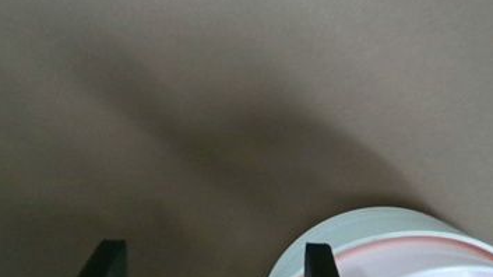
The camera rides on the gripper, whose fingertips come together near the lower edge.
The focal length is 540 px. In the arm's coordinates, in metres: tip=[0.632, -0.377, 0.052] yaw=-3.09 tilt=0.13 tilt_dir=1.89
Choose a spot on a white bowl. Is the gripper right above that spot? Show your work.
White bowl: at (356, 234)
Spot straight below the gripper: (218, 189)
Error right in the image ≈ 0.049 m
Error up in the image ≈ -0.006 m
Image right, in the arm's axes = (cos(yaw), sin(yaw)) = (cos(-3.09), sin(-3.09)) = (-0.999, -0.052)
Image up, in the arm's axes = (-sin(yaw), cos(yaw)) = (0.052, -0.999)
Move = error right * image right + error up * image up = 0.049 * (-0.999, -0.052) + (-0.006) * (0.052, -0.999) = (-0.049, 0.003) m
Goal = tip + move = (0.632, -0.377) + (-0.049, 0.003) = (0.583, -0.374) m
Distance to move = sqrt((-0.049)^2 + 0.003^2) = 0.049 m
Lined up (within 0.02 m)? 0.049 >= 0.02, so no
